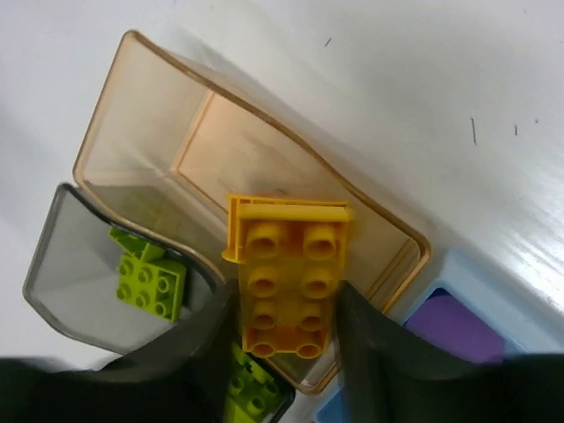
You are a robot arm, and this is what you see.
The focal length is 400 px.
### What's the distance from my viewpoint to the dark grey bin at (74, 254)?
Approximately 0.245 meters

### What's the distance between the tan bin at (226, 152) and the surface at (18, 60)?
Approximately 0.202 meters

### checking depth order, the tan bin at (226, 152) or the surface at (253, 261) nearer the camera?
The surface at (253, 261)

### Pick the farther one: the surface at (299, 192) or the surface at (13, 231).
The surface at (13, 231)

### Check: the surface at (427, 9) nearer than 0.09 meters to camera?
No

